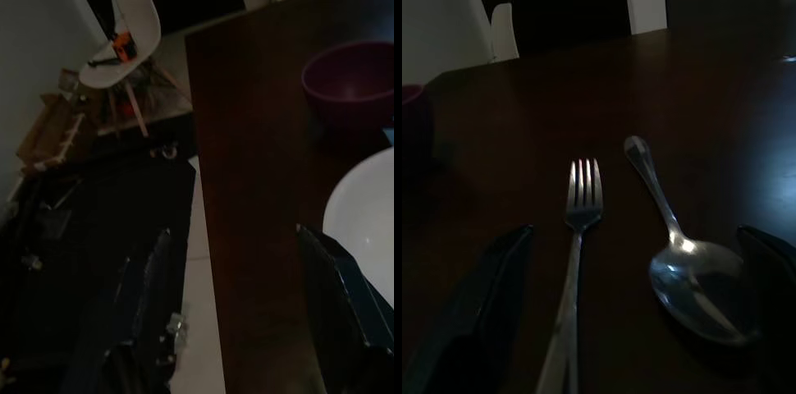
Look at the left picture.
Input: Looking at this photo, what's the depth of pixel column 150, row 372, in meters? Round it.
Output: 0.08 m
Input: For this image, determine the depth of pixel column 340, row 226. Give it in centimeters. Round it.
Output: 22 cm
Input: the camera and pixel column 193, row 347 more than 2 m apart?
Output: no
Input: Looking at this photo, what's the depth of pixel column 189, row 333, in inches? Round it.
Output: 33 in
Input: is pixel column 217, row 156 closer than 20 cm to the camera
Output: no
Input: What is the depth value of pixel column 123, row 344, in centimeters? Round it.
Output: 6 cm
